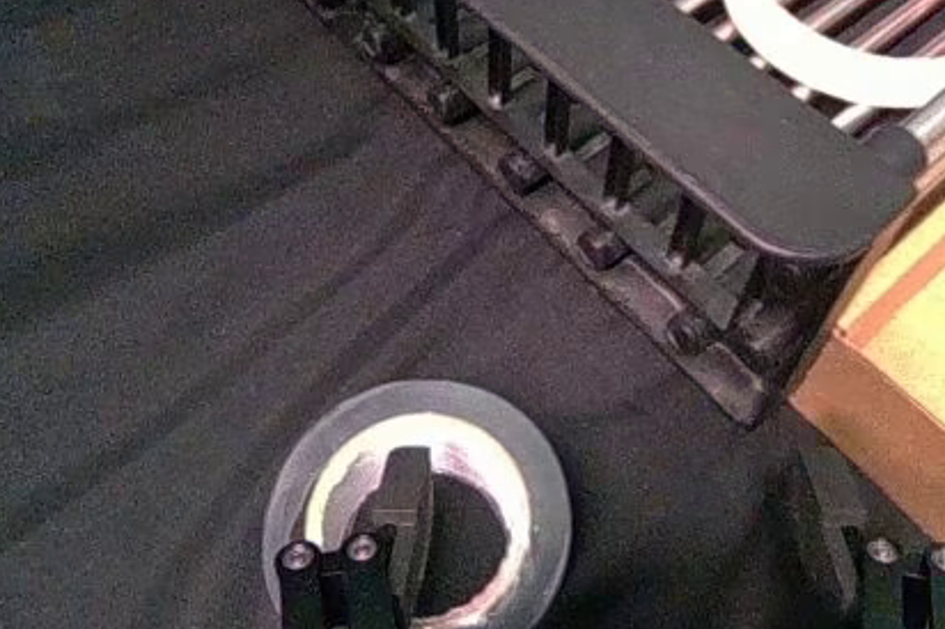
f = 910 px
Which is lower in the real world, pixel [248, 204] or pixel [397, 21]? Pixel [248, 204] is lower.
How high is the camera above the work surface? The camera is at 20.2 cm.
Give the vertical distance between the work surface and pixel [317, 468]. It's 2.4 cm up.
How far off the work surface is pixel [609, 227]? Its height is 1.8 cm.
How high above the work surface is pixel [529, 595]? Its height is 2.4 cm.
